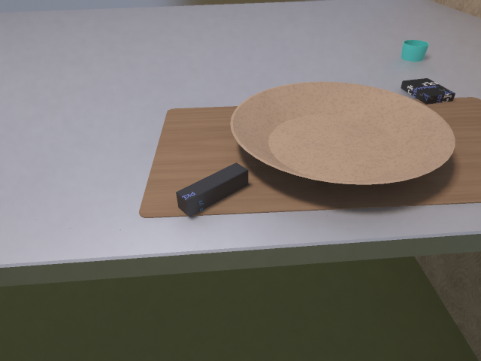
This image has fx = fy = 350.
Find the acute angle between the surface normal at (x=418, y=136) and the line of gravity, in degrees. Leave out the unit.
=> 35
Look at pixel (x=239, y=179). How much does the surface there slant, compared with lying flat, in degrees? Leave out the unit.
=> 89
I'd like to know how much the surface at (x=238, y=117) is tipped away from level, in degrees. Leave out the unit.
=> 35
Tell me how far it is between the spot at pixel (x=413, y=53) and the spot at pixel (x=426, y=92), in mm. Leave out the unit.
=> 196
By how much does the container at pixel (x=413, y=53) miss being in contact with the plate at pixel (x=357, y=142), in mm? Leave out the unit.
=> 261
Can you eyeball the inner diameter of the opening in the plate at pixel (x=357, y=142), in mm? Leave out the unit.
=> 253
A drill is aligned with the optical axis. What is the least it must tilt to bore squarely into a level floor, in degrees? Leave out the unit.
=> 54
